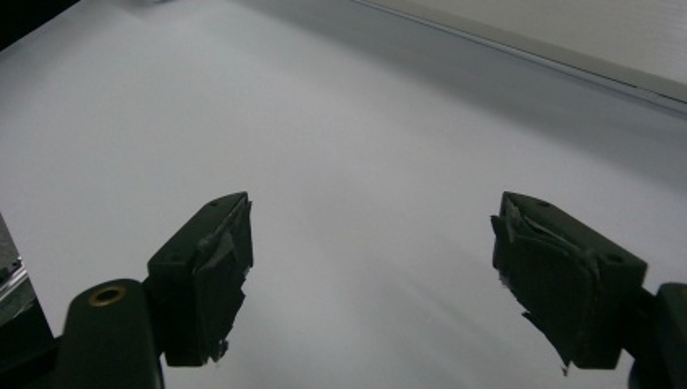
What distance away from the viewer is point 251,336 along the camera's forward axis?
0.17 m

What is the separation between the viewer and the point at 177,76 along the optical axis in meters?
0.28

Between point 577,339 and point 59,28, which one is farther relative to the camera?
point 59,28

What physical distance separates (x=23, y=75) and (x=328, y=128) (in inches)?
12.64

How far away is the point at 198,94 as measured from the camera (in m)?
0.27

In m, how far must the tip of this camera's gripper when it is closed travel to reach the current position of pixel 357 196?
0.08

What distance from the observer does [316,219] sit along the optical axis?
0.19 metres

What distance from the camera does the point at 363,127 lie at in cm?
21.8

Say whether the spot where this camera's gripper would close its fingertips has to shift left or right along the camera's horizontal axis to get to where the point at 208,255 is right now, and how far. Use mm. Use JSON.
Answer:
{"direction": "left", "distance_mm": 36}

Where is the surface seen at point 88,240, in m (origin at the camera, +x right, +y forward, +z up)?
(-0.161, 0.221, -0.029)

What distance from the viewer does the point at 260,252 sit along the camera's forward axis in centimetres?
19.2

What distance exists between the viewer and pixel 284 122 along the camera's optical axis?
0.23m

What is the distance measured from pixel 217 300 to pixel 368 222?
0.12 meters

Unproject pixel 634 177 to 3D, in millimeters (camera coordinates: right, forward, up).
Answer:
(139, 167, 8)

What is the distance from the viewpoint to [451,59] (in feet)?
0.75

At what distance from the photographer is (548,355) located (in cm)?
14.1

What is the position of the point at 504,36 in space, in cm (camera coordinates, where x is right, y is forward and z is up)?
(9.8, 21.1, 9.5)

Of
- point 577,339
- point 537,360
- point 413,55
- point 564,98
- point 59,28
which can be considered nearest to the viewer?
point 577,339

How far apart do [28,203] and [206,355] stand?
0.27m

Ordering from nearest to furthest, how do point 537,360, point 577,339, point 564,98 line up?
point 577,339 < point 537,360 < point 564,98

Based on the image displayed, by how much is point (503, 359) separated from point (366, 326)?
0.06 m

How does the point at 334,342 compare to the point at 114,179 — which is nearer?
the point at 334,342

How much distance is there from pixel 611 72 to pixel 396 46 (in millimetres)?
127

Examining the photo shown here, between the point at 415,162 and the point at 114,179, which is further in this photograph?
the point at 114,179

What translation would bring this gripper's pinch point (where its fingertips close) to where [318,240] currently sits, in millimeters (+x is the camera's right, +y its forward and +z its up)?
(-22, 75, -18)

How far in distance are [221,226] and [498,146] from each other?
0.16 metres

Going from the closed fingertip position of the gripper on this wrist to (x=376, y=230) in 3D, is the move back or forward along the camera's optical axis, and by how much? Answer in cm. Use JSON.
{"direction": "forward", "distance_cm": 7.1}
